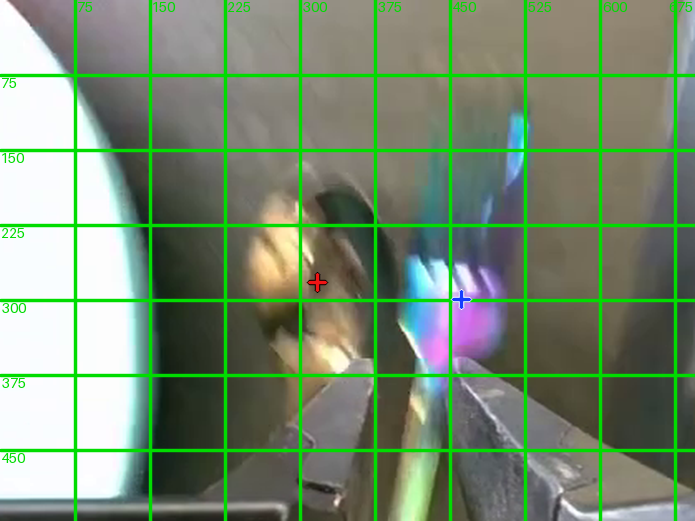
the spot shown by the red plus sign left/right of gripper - left
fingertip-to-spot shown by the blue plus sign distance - 4 centimeters
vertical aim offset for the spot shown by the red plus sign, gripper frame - 1 centimeter up
